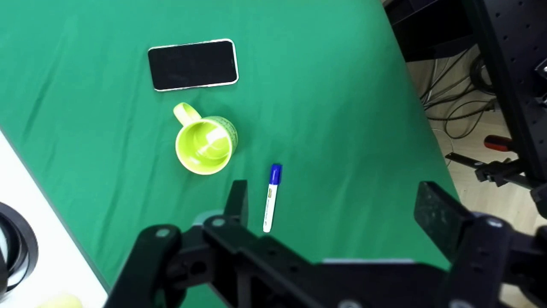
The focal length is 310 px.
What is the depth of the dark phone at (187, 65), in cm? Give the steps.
Actual size ≈ 15.0 cm
Endpoints: (150, 70), (236, 60)
Size in pixels = √((236 − 150)² + (70 − 60)²) = 87 px
Depth = focal length × actual size / size in pixels = 310 × 15.0 / 87 = 53.4 cm
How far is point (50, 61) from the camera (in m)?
0.549
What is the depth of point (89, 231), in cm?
61.0
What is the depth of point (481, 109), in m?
1.311
